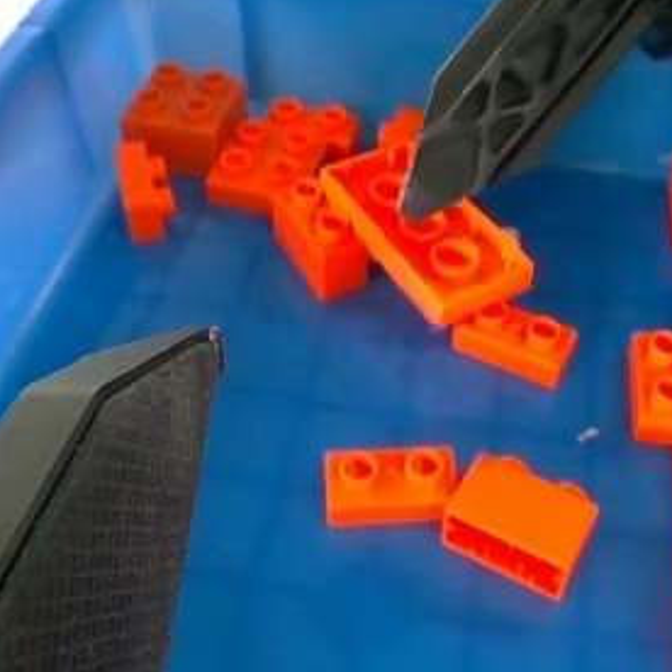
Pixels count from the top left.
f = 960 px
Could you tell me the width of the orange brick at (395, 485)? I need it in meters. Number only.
0.017

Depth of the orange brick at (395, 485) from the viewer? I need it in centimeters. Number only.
22.5

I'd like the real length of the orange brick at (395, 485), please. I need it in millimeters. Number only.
30

